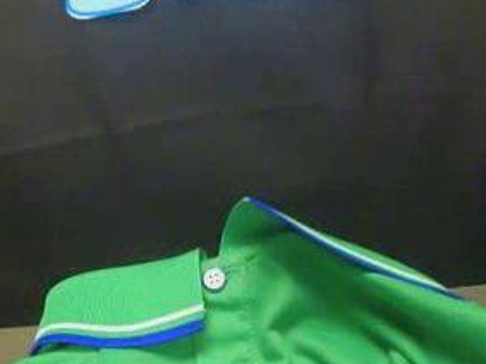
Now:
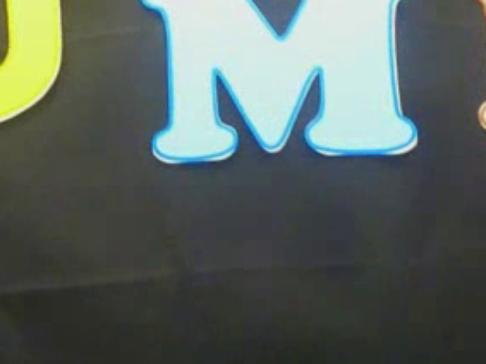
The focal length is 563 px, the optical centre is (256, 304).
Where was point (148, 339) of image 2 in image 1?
[80, 211]
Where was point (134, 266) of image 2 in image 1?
[57, 133]
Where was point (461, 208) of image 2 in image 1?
[411, 50]
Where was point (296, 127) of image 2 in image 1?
out of view
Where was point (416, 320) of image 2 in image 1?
[376, 176]
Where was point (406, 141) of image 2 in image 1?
out of view
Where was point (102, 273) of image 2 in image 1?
[24, 144]
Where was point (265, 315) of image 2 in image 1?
[204, 175]
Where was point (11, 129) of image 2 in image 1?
out of view
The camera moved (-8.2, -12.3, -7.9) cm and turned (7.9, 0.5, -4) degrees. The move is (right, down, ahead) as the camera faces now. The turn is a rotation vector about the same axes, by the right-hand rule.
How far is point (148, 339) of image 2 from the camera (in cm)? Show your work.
Same point in image 1: (80, 211)
Lens distortion: too large to triangulate
Depth by eye ≈ 84.5 cm
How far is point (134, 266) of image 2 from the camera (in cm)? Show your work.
Same point in image 1: (57, 133)
Lens distortion: too large to triangulate
Depth by eye ≈ 79.8 cm
